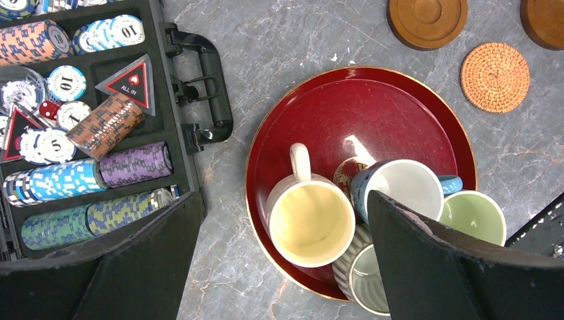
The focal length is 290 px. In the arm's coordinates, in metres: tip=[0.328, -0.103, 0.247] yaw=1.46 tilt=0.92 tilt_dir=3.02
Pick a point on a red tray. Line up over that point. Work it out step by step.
Red tray: pixel (367, 117)
Spot straight below the gripper: (282, 183)
Offset right in the picture ≈ 0.116 m
Offset up in the picture ≈ 0.087 m
Picture right, in the arm's axes = (cos(yaw), sin(yaw)) = (cos(1.46), sin(1.46)) = (0.111, 0.994)
Picture up, in the arm's axes = (-sin(yaw), cos(yaw)) = (-0.994, 0.111)
Move = offset right × picture right + offset up × picture up = 0.116 × (0.111, 0.994) + 0.087 × (-0.994, 0.111) = (-0.074, 0.125) m
New position = tip + move = (0.328, -0.103) + (-0.074, 0.125) = (0.254, 0.022) m
Distance to move = √((-0.074)² + 0.125²) = 0.145 m
Lined up to begin with (within 0.02 m)? 0.145 ≥ 0.02, so no
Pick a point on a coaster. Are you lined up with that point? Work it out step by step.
Coaster: pixel (496, 76)
Spot straight below the gripper: (282, 183)
Offset right in the picture ≈ 0.299 m
Offset up in the picture ≈ 0.145 m
Picture right, in the arm's axes = (cos(yaw), sin(yaw)) = (cos(1.46), sin(1.46)) = (0.111, 0.994)
Picture up, in the arm's axes = (-sin(yaw), cos(yaw)) = (-0.994, 0.111)
Move = offset right × picture right + offset up × picture up = 0.299 × (0.111, 0.994) + 0.145 × (-0.994, 0.111) = (-0.111, 0.313) m
New position = tip + move = (0.328, -0.103) + (-0.111, 0.313) = (0.217, 0.210) m
Distance to move = √((-0.111)² + 0.313²) = 0.332 m
Lined up (within 0.02 m)? 0.332 ≥ 0.02, so no
